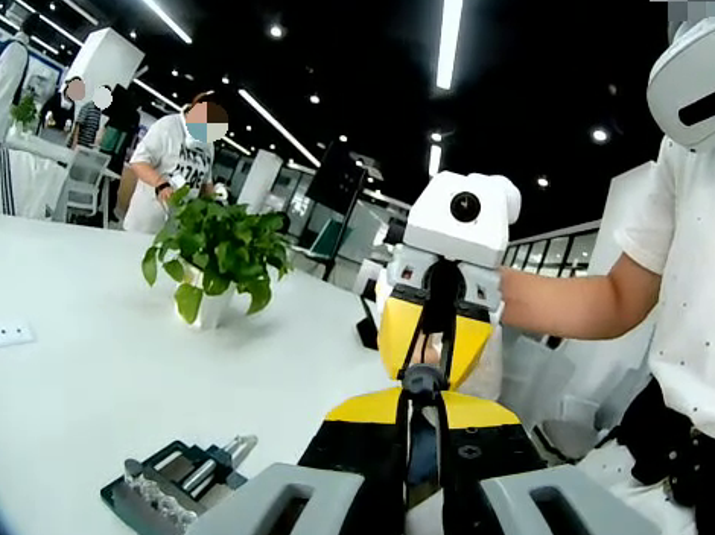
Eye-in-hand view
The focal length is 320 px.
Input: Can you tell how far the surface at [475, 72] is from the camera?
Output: 231.0 cm
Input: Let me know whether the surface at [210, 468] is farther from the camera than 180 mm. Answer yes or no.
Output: yes
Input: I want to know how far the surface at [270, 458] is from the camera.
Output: 37.6 cm
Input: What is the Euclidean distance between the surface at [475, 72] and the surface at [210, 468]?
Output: 304.1 cm
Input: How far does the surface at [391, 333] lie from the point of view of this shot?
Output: 15.6 cm
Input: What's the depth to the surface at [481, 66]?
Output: 219.9 cm
